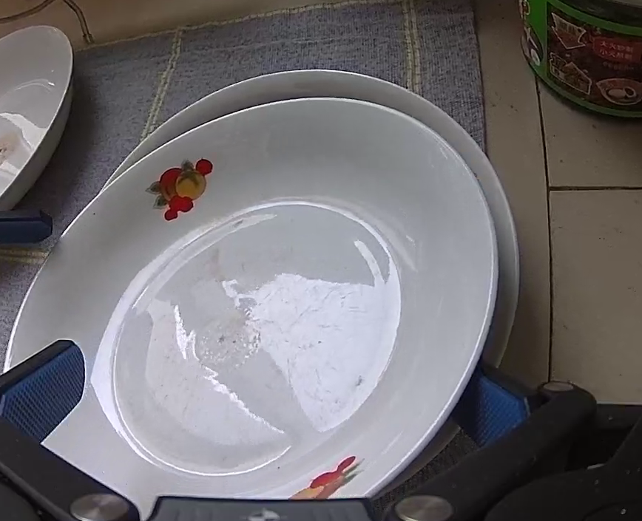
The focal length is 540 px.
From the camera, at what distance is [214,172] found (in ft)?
0.617

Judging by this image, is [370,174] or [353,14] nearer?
[370,174]

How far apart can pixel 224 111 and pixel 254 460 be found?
0.491ft

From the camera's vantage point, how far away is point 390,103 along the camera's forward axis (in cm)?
20.4

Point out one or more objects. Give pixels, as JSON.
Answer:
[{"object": "plain plate", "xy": [494, 191]}]

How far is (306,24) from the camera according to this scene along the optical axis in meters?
0.284

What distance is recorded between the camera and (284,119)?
7.08 inches

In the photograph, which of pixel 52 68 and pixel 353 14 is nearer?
pixel 353 14

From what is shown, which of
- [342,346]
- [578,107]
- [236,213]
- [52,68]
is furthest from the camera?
[52,68]

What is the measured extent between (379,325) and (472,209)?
41 mm

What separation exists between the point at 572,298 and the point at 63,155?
0.925ft

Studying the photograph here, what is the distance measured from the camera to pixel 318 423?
0.491 ft

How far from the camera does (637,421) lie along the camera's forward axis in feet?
0.263

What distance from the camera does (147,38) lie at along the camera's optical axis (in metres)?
0.326

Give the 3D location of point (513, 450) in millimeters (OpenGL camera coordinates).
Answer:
(29, -28, -75)

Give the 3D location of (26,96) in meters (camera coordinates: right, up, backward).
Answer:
(-0.203, 0.113, -0.333)

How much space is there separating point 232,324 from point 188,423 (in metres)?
0.034

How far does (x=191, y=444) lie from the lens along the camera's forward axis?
0.517 feet
